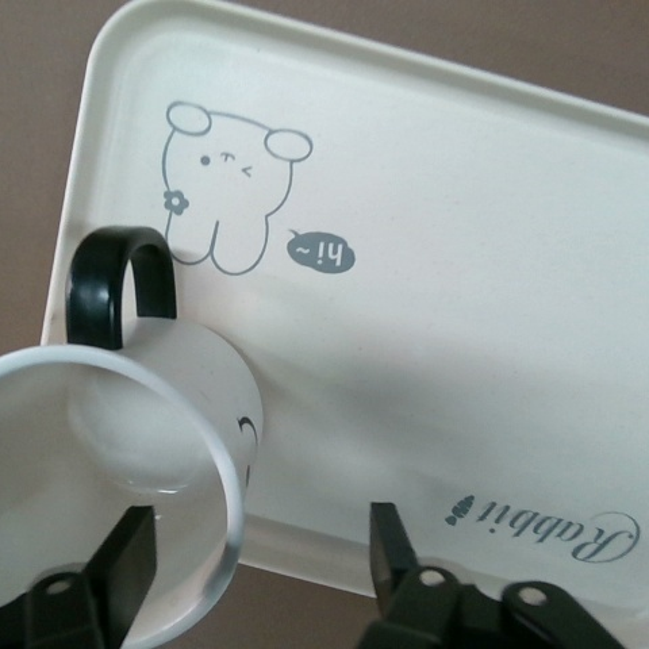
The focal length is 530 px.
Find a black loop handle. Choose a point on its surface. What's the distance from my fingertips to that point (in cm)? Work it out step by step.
Where the fingertips would meet: pixel (263, 528), depth ≈ 16.4 cm
Black loop handle: pixel (119, 271), depth ≈ 15.2 cm
Ahead = object depth - fingertip depth = 15.2 - 16.4 = -1.2 cm
Right of the fingertips ≈ -4.1 cm
Down from the fingertips ≈ -7.9 cm
Distance = √(ahead² + right² + down²) = √((-1.2)² + (-4.1)² + (-7.9)²) = 9.0 cm
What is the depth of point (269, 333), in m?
0.22
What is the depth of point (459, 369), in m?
0.22
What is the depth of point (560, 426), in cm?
22.6
